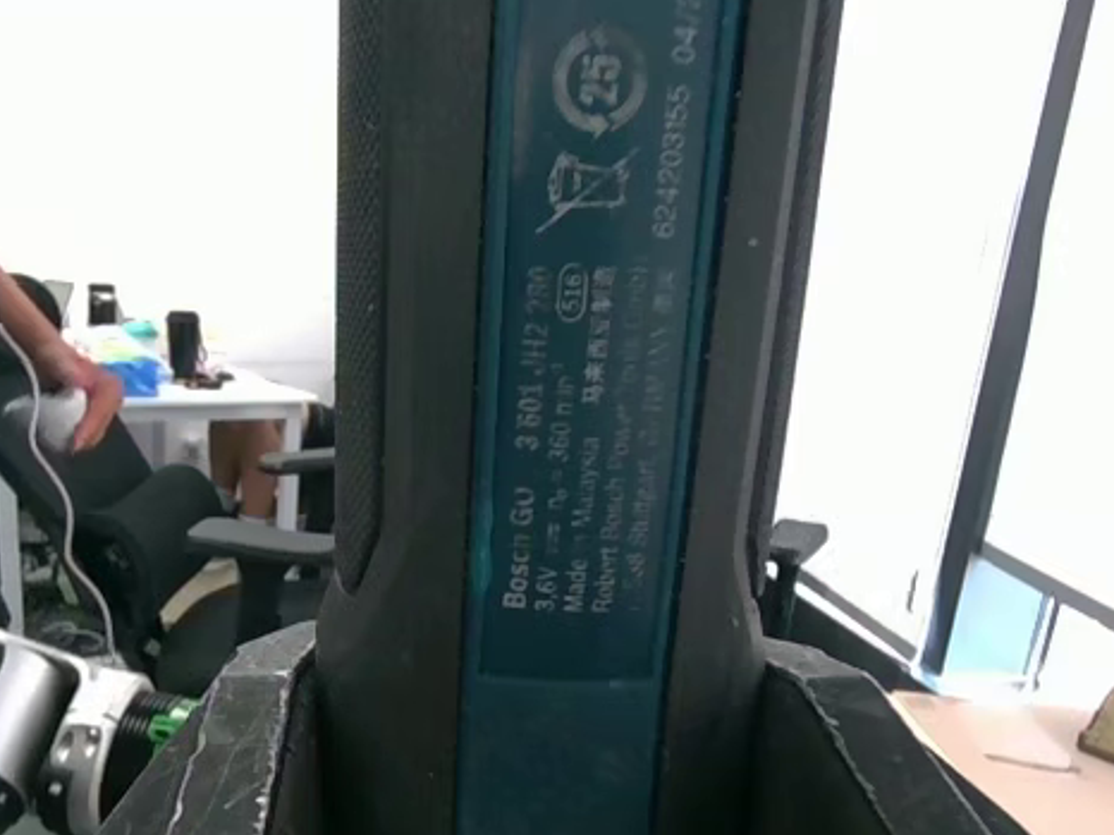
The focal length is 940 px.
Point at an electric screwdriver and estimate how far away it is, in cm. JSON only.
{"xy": [565, 235], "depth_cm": 6.1}
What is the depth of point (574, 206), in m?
0.060
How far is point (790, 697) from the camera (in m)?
0.075
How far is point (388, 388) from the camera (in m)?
0.066
